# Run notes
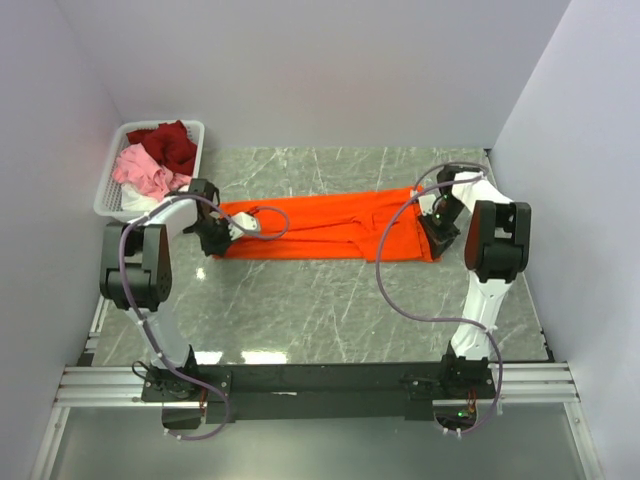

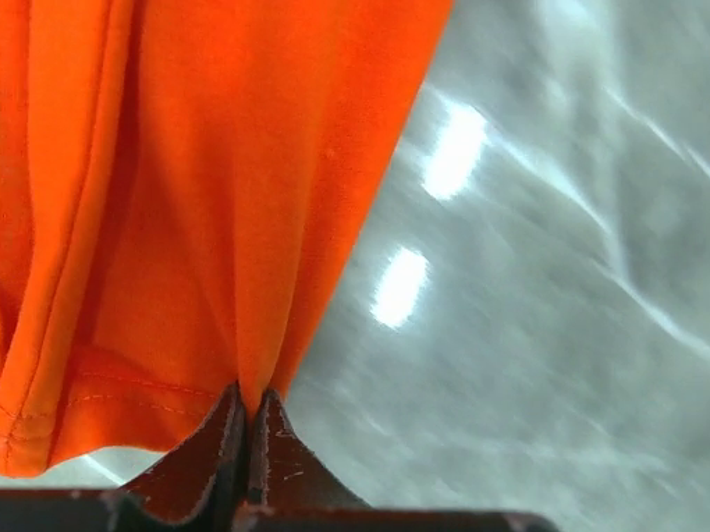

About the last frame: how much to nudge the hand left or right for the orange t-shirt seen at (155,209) 0.024 m left
